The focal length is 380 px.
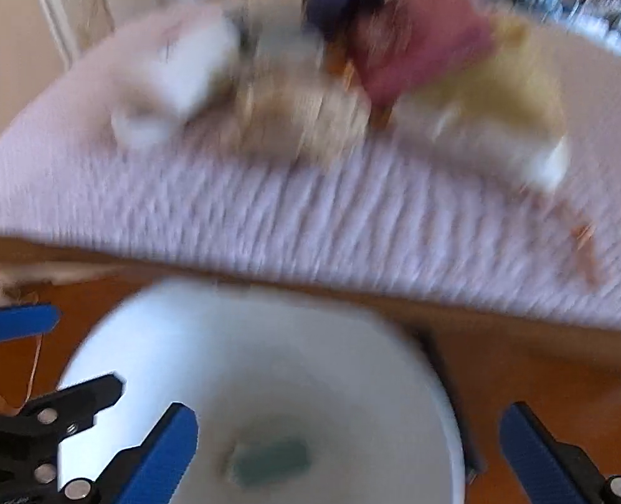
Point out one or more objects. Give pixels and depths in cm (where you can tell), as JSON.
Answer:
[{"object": "red packet", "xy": [420, 37], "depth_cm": 15.9}, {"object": "lilac quilted table", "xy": [433, 236], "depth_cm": 14.2}, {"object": "teal sponge", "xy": [271, 460]}, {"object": "white bin", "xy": [246, 335], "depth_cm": 30.0}]

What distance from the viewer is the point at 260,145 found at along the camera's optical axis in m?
0.186

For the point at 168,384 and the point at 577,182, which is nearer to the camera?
the point at 577,182

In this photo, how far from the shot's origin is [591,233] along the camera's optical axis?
0.137m

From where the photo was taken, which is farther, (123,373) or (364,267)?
(123,373)

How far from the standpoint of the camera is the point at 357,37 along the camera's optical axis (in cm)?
18.2

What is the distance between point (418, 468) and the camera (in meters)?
0.208

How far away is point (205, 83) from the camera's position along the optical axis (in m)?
0.193

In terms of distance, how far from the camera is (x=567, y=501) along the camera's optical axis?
2.21 inches

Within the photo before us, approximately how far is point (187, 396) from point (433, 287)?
0.272 metres

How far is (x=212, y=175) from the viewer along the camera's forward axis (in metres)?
0.177

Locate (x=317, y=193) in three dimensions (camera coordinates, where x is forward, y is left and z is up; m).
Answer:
(0.161, -0.003, 0.025)

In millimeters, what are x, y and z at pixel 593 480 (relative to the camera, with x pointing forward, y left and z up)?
(56, -62, -48)

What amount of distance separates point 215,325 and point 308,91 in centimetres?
19.5

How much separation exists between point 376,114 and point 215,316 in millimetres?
183

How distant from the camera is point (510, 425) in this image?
93mm

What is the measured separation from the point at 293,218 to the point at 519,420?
111mm

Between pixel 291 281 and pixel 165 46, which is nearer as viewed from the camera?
pixel 291 281
